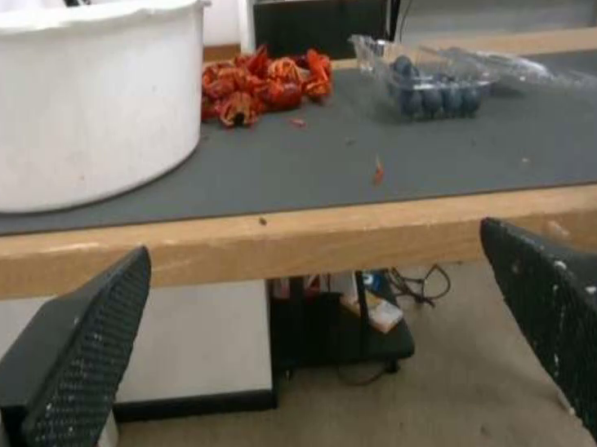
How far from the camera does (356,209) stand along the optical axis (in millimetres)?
245

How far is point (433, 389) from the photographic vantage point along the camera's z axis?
1.21 metres

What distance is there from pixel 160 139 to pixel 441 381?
116.1cm

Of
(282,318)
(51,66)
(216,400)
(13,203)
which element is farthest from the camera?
(282,318)

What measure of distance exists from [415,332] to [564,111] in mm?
1095

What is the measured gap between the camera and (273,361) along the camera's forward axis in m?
1.20

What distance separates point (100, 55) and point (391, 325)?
46.17 inches

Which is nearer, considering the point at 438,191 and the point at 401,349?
the point at 438,191

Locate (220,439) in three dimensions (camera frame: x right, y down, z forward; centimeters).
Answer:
(-21.7, 45.0, 110.3)

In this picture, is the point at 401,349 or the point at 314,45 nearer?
the point at 314,45

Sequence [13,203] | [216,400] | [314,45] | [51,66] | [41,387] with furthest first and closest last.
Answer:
[216,400] → [314,45] → [13,203] → [51,66] → [41,387]

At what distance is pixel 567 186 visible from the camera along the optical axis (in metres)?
0.25

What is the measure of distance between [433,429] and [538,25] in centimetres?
279.1

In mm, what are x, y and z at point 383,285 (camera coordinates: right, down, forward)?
(305, 166, 1457)

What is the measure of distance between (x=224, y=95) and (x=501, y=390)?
1133 millimetres

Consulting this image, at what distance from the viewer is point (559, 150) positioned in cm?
29.4

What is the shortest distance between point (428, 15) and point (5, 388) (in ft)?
10.51

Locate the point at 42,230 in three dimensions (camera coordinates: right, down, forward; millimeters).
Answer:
(-160, 3, 239)

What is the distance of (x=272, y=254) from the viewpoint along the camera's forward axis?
0.23 m

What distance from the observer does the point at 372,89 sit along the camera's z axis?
484mm

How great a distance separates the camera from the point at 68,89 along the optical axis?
221 mm

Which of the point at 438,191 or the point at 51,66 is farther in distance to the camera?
the point at 438,191

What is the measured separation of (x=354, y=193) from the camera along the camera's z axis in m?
0.26
